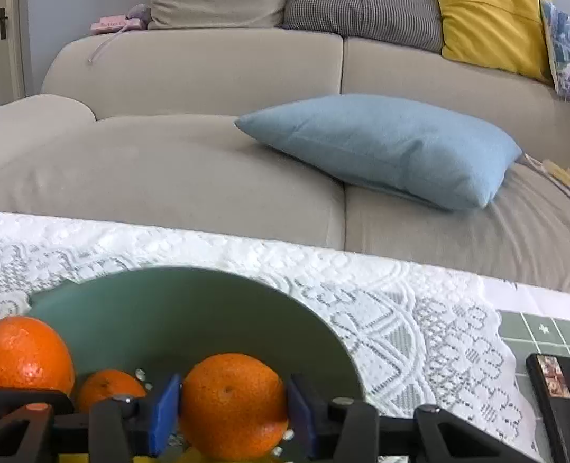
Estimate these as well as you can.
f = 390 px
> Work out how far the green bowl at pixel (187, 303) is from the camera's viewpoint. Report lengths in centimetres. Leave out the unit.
24.7
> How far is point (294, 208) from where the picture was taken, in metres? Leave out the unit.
0.563
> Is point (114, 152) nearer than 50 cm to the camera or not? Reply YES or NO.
NO
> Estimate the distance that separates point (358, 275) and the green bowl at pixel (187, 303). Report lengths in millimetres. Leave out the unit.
215
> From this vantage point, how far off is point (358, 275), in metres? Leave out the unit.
0.410
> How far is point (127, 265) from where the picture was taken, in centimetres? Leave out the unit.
38.9
